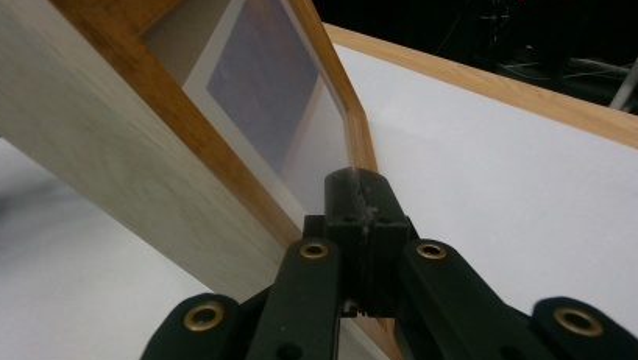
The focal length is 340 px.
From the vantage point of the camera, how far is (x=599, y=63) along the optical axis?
152.0 cm

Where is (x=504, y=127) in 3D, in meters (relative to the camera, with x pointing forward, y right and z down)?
(0.316, 0.174, -0.050)

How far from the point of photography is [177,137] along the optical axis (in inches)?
2.76

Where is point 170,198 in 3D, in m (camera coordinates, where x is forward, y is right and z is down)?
(0.080, -0.035, 0.004)

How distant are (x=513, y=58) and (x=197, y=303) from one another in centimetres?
208.1

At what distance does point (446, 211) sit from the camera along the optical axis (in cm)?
24.2

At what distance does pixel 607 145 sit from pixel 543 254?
0.152 meters

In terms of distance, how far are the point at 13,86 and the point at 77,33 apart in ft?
0.061

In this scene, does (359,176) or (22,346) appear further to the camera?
(22,346)

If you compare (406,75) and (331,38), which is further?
(331,38)

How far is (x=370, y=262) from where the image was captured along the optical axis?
0.080 m

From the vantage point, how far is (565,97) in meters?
0.385

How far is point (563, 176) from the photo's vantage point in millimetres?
261

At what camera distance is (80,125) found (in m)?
0.068

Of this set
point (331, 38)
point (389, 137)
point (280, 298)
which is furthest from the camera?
point (331, 38)

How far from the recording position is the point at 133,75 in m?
0.065

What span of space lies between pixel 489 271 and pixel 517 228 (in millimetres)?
45

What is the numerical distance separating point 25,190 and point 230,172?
0.307 m

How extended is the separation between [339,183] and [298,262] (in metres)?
0.044

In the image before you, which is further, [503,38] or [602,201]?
[503,38]

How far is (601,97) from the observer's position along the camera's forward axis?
4.696 ft

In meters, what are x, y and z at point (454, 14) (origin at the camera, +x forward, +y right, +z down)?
(1.323, 0.532, -0.648)

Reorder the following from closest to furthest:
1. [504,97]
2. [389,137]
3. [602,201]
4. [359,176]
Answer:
[359,176]
[602,201]
[389,137]
[504,97]
